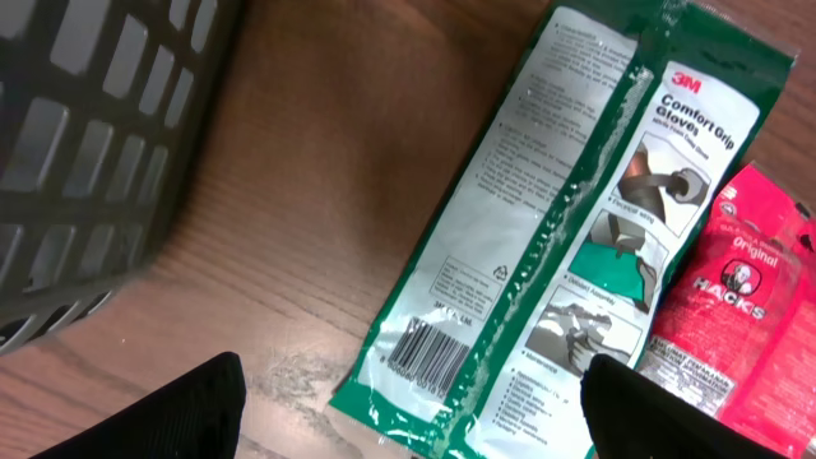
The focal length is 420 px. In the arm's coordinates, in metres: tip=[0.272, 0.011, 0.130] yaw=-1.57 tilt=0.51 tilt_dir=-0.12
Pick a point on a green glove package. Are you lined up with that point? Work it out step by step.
Green glove package: pixel (644, 89)
Spot straight below the gripper: (389, 307)
Gap right in the image ≈ 0.136 m
Gap up in the image ≈ 0.119 m
Image right, in the arm's axes = (cos(yaw), sin(yaw)) = (cos(-1.57), sin(-1.57)) = (0.001, -1.000)
Image up, in the arm's axes = (-sin(yaw), cos(yaw)) = (1.000, 0.001)
Move = gap right * image right + gap up * image up = 0.136 * (0.001, -1.000) + 0.119 * (1.000, 0.001) = (0.119, -0.136) m
New position = tip + move = (0.272, 0.011) + (0.119, -0.136) = (0.391, -0.125) m
Distance to move = sqrt(0.119^2 + (-0.136)^2) = 0.181 m
Lined up (within 0.02 m)? 0.181 >= 0.02, so no
